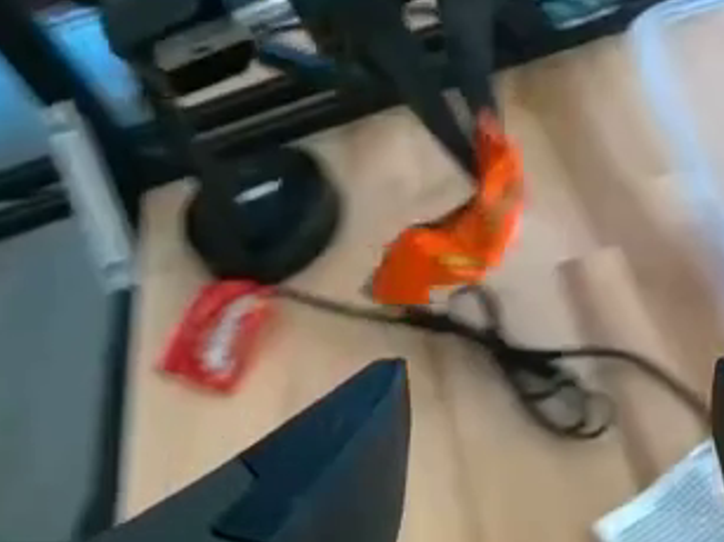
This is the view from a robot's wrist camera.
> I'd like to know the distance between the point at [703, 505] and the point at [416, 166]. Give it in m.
0.345 m.
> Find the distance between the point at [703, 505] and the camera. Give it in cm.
38.9 cm.
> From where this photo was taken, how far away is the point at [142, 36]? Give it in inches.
9.9 in.
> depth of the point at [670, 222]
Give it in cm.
50.3 cm.
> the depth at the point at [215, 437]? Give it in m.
0.531 m.
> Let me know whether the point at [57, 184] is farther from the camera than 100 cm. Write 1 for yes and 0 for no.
0
